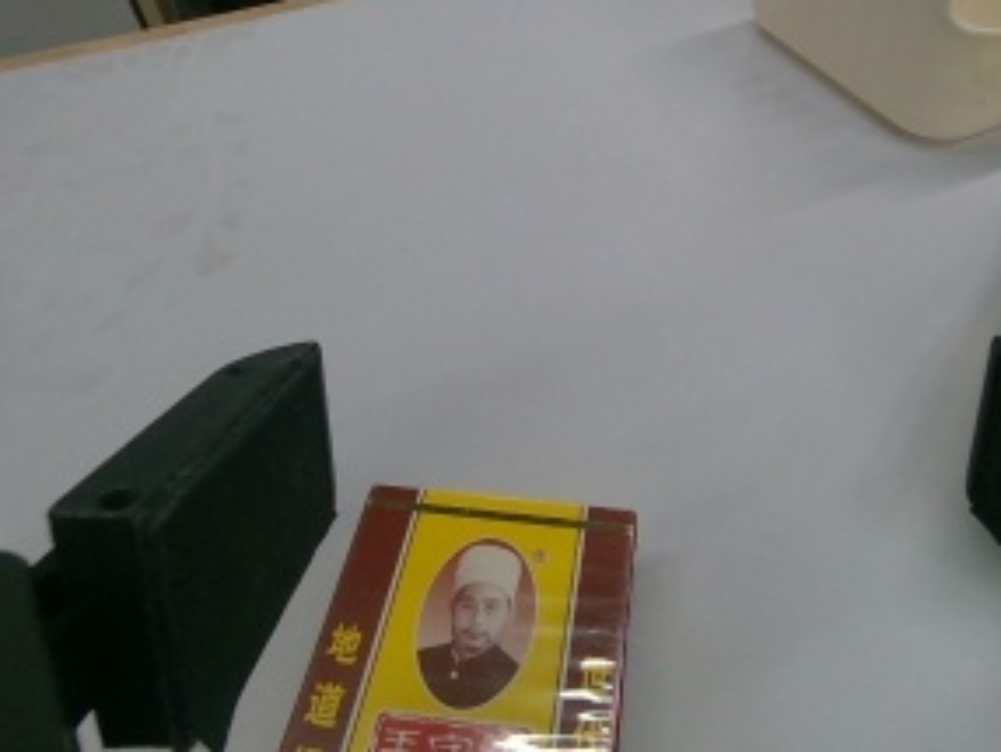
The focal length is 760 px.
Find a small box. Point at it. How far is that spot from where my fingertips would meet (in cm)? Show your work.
Where the fingertips would meet: pixel (636, 382), depth ≈ 11.4 cm
Small box: pixel (470, 655), depth ≈ 14.3 cm
Forward = object depth - fingertip depth = 14.3 - 11.4 = 2.9 cm
Right of the fingertips ≈ -2.9 cm
Down from the fingertips ≈ 5.4 cm
Total distance = sqrt(forward^2 + right^2 + down^2) = sqrt(2.9^2 + (-2.9)^2 + 5.4^2) = 6.8 cm
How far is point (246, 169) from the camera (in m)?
0.291
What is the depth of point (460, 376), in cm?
22.0
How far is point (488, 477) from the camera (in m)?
0.196
